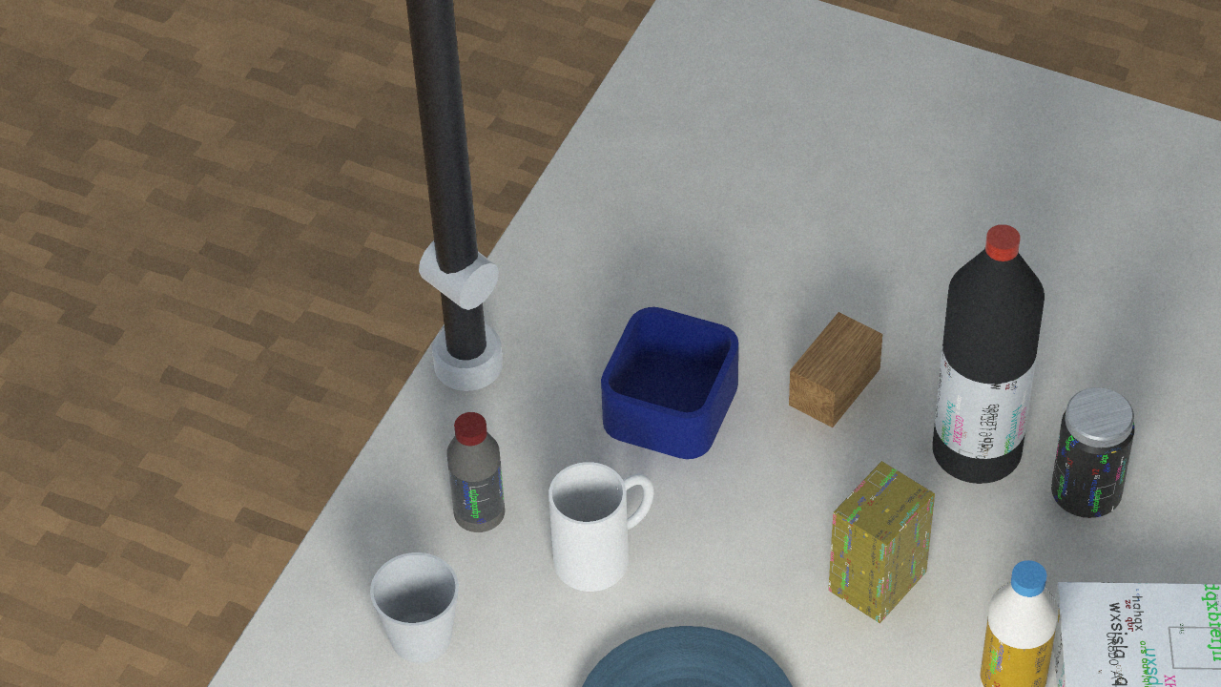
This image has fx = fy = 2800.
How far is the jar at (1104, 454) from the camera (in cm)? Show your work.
Actual span ~ 6.7 cm
Endpoints: (1058, 446), (1129, 459)
Span in pixels = sqrt((1129 - 1058)**2 + (459 - 446)**2) = 72 px
Distance = focal length * actual span / span in pixels = 2800 * 6.7 / 72 = 260.6 cm
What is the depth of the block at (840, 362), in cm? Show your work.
Actual span ~ 10.7 cm
Endpoints: (801, 411), (869, 327)
Span in pixels = sqrt((869 - 801)**2 + (411 - 327)**2) = 108 px
Distance = focal length * actual span / span in pixels = 2800 * 10.7 / 108 = 277.4 cm
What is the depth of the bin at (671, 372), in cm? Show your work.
Actual span ~ 14.0 cm
Endpoints: (650, 448), (688, 315)
Span in pixels = sqrt((688 - 650)**2 + (448 - 315)**2) = 138 px
Distance = focal length * actual span / span in pixels = 2800 * 14.0 / 138 = 284.1 cm
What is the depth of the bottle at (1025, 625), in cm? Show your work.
Actual span ~ 6.0 cm
Endpoints: (987, 620), (1055, 630)
Span in pixels = sqrt((1055 - 987)**2 + (630 - 620)**2) = 69 px
Distance = focal length * actual span / span in pixels = 2800 * 6.0 / 69 = 243.5 cm
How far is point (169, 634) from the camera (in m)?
3.45
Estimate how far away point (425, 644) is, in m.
2.57
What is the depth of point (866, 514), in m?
2.54
